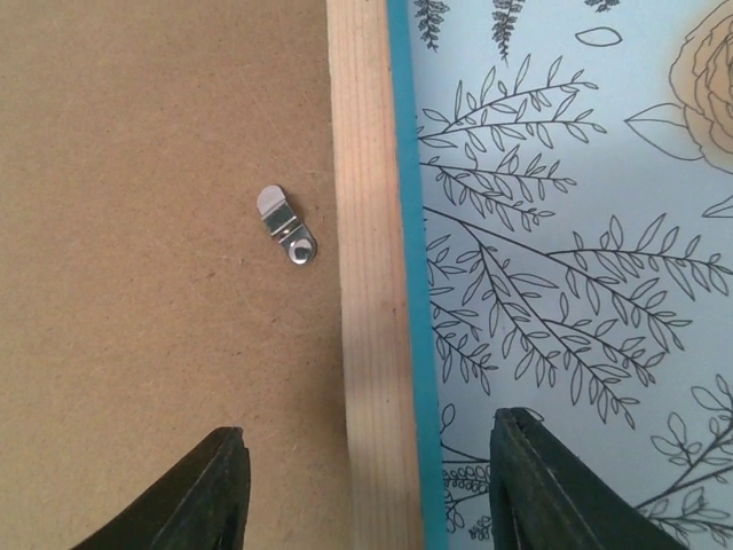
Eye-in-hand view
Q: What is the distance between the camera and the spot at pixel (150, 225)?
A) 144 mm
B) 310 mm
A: A)
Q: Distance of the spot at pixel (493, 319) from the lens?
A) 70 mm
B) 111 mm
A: B)
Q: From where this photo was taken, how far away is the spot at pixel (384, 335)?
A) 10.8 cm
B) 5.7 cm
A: A)
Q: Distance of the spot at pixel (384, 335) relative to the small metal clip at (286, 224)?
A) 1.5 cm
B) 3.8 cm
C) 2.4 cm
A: B)
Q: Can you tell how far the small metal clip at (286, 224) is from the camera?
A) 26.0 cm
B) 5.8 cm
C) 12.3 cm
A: C)
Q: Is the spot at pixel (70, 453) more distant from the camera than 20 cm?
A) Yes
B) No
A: B)
